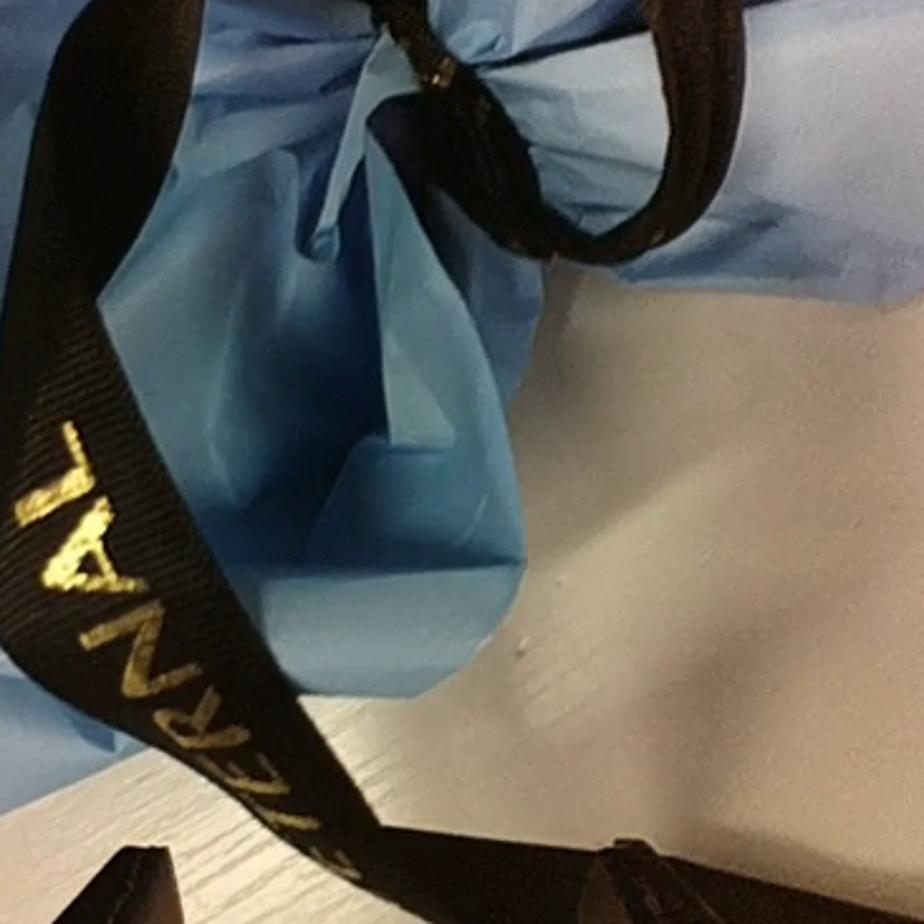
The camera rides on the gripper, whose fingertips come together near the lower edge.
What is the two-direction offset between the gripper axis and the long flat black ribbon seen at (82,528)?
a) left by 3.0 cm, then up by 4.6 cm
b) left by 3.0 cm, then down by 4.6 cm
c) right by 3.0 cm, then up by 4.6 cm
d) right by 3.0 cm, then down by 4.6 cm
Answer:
a) left by 3.0 cm, then up by 4.6 cm
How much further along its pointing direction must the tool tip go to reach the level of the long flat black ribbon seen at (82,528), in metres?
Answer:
0.005 m
